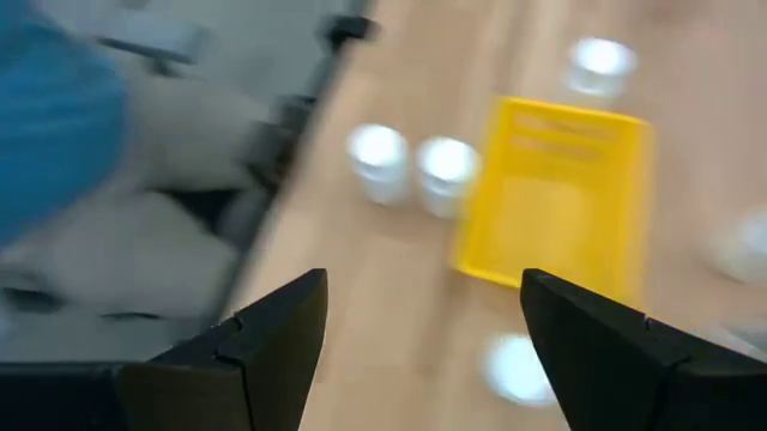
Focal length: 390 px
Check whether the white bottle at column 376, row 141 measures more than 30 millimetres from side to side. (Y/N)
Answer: Y
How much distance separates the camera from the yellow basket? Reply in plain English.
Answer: Around 333 millimetres.
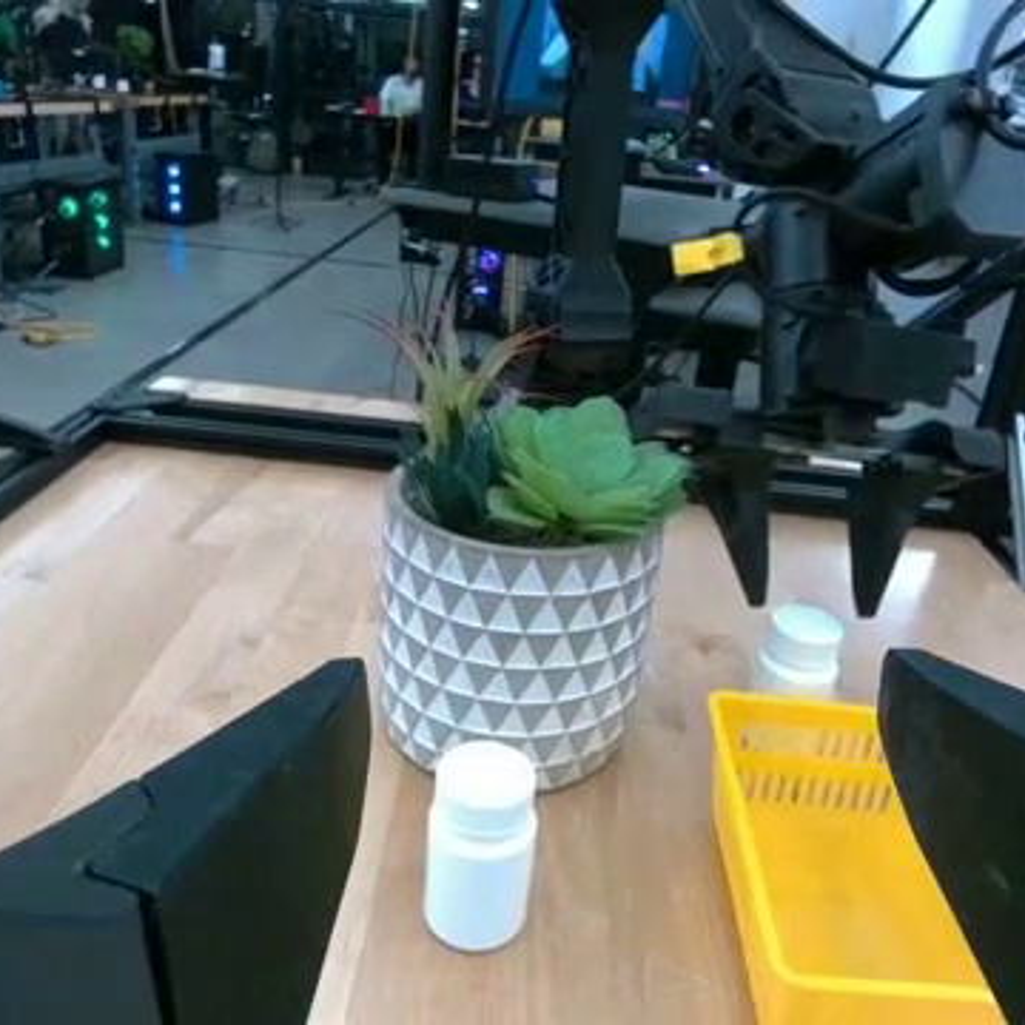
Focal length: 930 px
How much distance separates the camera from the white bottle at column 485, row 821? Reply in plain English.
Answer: Around 323 millimetres.
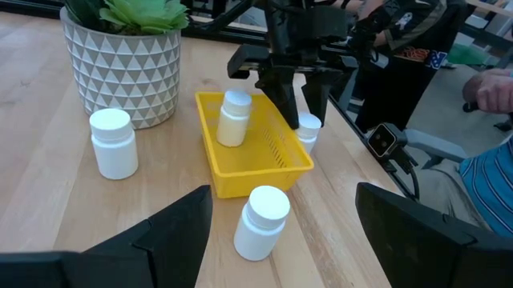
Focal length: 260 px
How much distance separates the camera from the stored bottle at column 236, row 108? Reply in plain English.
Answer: Around 333 millimetres.
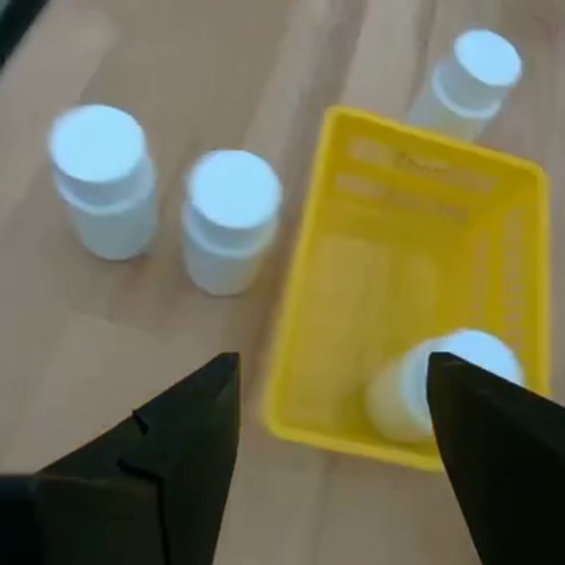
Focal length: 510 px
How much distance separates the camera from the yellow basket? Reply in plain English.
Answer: Around 281 millimetres.
